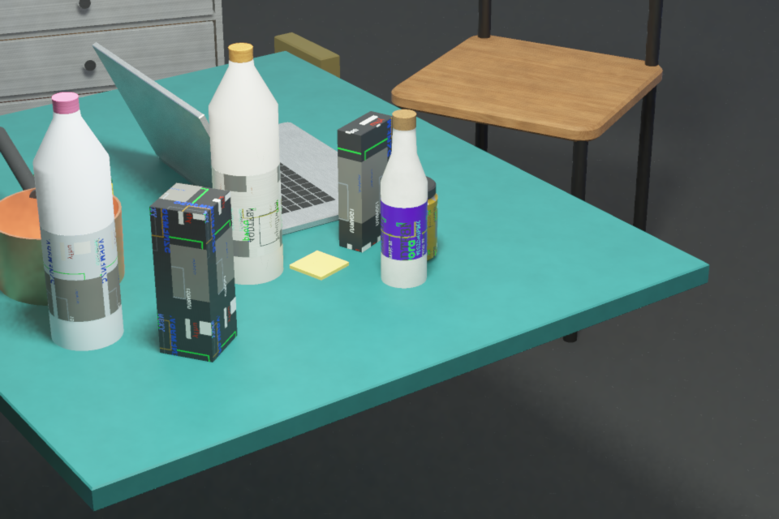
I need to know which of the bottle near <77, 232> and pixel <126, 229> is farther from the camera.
Pixel <126, 229>, by depth.
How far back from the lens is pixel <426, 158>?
2.51 m from the camera.
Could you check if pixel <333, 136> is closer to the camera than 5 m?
Yes
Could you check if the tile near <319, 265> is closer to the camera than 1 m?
No
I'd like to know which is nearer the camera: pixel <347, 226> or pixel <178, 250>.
Pretty sure it's pixel <178, 250>.
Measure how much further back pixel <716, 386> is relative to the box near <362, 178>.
Roughly 0.92 m farther from the camera.
